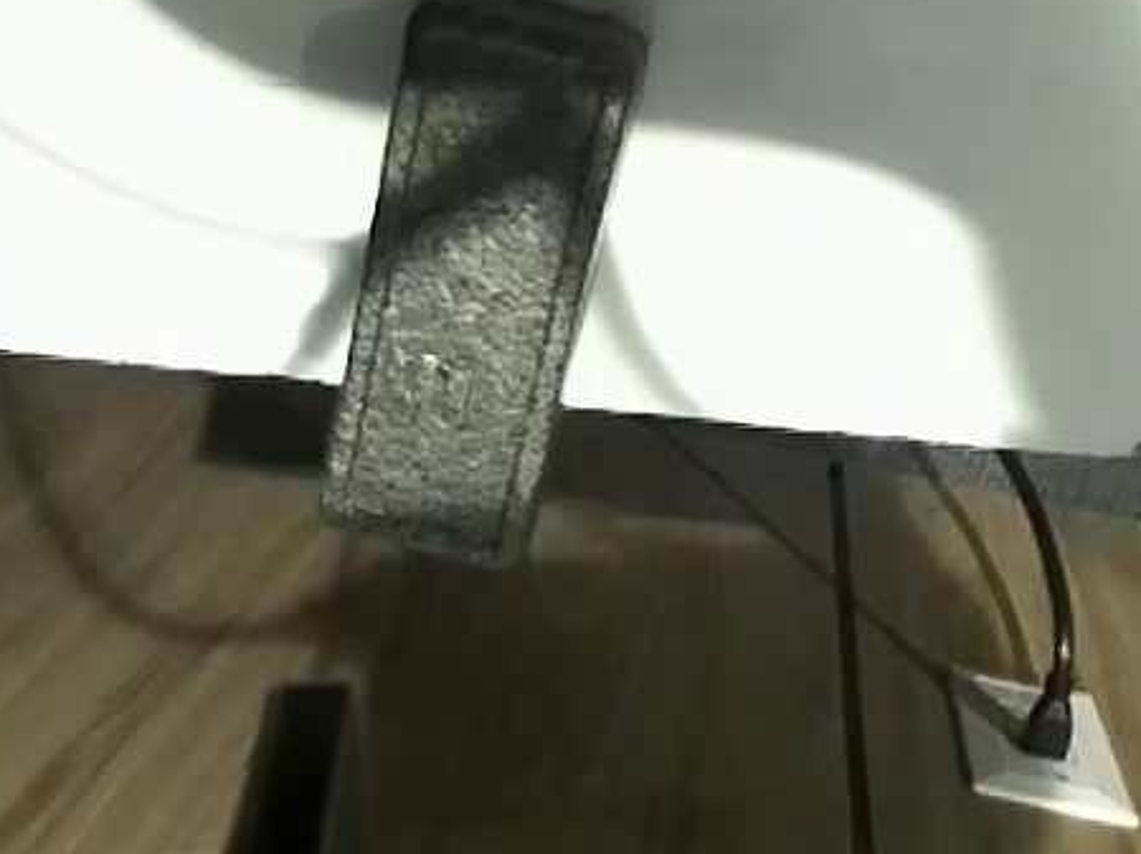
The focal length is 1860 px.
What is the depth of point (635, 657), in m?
1.004
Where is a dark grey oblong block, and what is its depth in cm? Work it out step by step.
Pixel: (526, 67)
Endpoints: (404, 544), (536, 0)
Apparent size = sqrt((536 - 404)^2 + (544 - 0)^2) = 560 px
Actual size ≈ 12.6 cm
Depth = focal length * actual size / apparent size = 1860 * 12.6 / 560 = 41.9 cm
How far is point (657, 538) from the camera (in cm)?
116.2
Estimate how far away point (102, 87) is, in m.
0.434
